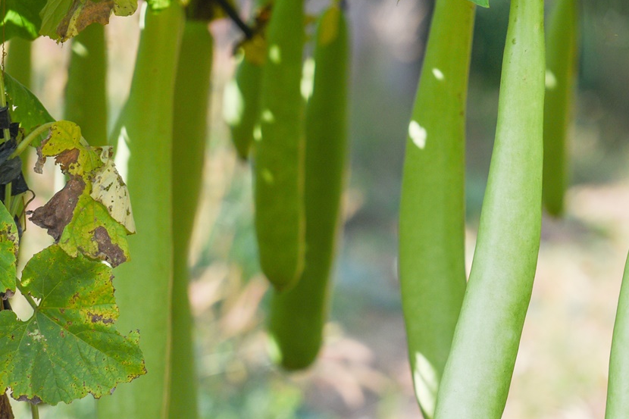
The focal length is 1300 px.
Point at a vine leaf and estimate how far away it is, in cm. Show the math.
Position in the image: (86, 198)
Edges: (60, 122), (110, 264)
Apparent span = √((110 − 60)² + (264 − 122)²) = 151 px
Real span ≈ 13.0 cm
Distance = focal length × real span ÷ apparent span = 1300 × 13.0 ÷ 151 = 111.9 cm
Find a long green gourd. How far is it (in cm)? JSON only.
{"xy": [482, 326], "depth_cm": 103.9}
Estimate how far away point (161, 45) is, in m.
1.345
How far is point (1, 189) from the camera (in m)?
1.142
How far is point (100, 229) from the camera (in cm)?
111.8
